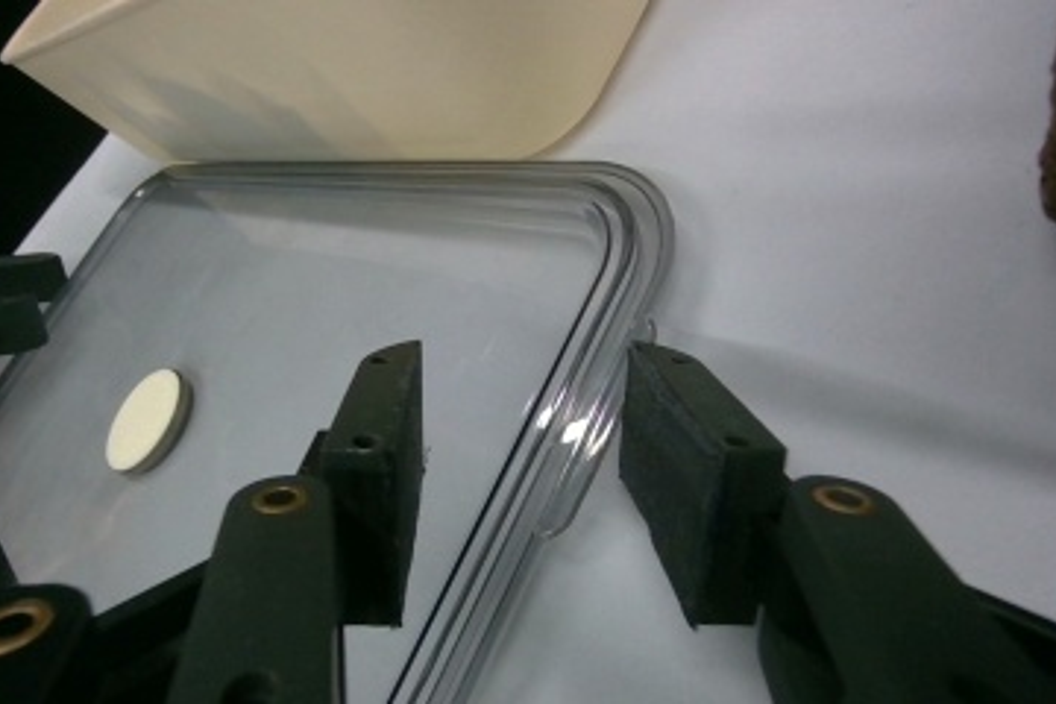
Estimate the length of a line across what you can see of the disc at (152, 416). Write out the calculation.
True size ≈ 3.6 cm
Edge pixels: (116, 471), (181, 373)
Size in the image = sqrt((181 - 116)^2 + (471 - 373)^2) = 118 px
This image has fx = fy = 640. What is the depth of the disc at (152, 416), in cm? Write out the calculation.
Distance = focal length * true size / size in the image = 640 * 3.6 / 118 = 19.5 cm
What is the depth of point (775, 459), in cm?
6.7
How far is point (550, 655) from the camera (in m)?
0.104
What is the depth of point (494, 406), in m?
0.135
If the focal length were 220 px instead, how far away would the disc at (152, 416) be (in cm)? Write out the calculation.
Distance = focal length * true size / size in the image = 220 * 3.6 / 118 = 6.7 cm
